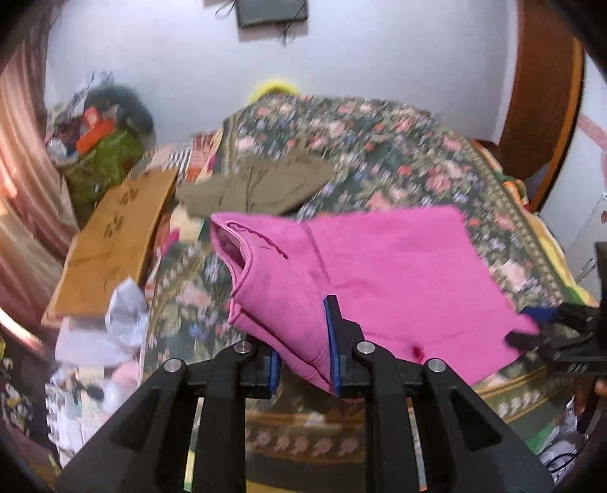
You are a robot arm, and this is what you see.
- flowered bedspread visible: Y
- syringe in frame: N
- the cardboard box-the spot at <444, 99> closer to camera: the cardboard box
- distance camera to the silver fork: no silver fork in view
